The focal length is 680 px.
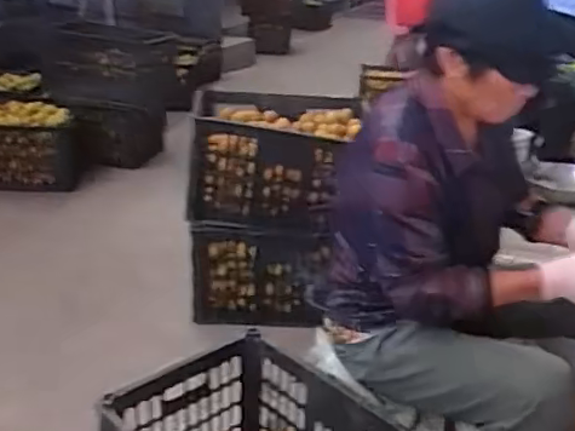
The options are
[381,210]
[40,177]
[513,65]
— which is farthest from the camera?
[40,177]

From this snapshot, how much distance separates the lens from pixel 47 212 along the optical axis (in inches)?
96.23

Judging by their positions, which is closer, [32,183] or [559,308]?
[559,308]

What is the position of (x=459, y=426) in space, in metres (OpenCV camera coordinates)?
(0.281, 0.345, 1.091)

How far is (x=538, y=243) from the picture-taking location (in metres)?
1.173

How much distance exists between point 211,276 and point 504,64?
1012mm

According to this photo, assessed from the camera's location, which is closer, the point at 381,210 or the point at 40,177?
the point at 381,210

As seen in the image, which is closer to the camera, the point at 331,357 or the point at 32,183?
the point at 331,357

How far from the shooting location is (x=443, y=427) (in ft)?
3.578

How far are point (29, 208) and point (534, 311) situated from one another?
1.825 metres

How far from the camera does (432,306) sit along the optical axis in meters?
1.016

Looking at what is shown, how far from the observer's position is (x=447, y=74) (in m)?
0.965

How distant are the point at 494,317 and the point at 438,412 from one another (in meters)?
0.285

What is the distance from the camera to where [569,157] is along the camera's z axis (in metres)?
2.682

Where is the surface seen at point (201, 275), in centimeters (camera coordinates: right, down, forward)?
(-21.8, 15.2, 173.1)

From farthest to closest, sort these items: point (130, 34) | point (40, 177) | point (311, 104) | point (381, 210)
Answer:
point (130, 34), point (40, 177), point (311, 104), point (381, 210)

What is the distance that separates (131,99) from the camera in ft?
8.186

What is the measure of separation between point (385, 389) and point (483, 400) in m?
0.202

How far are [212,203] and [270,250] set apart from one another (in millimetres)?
183

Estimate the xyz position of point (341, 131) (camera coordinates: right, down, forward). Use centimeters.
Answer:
(14.1, -21.8, 174.6)

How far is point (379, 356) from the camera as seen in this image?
3.582 feet

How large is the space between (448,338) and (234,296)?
0.816 metres

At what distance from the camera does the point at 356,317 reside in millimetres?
1159
